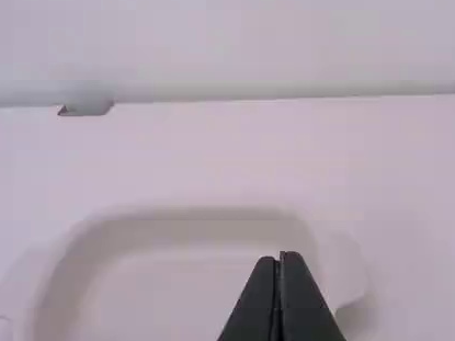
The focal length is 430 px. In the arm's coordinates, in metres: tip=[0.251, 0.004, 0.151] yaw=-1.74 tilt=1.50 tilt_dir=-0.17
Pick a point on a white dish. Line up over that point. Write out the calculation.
White dish: at (179, 219)
Where the gripper would land: below the picture
Gap right in the picture ≈ -0.085 m
Gap up in the picture ≈ 0.195 m
Picture right, in the arm's axes = (cos(yaw), sin(yaw)) = (cos(-1.74), sin(-1.74)) = (-0.168, -0.986)
Picture up, in the arm's axes = (-sin(yaw), cos(yaw)) = (0.986, -0.168)
Move = gap right × picture right + gap up × picture up = -0.085 × (-0.168, -0.986) + 0.195 × (0.986, -0.168) = (0.207, 0.051) m
New position = tip + move = (0.251, 0.004) + (0.207, 0.051) = (0.458, 0.055) m
Length of the move = √(0.207² + 0.051²) = 0.213 m
Lined up before the move (within 0.02 m)? 0.213 ≥ 0.02, so no
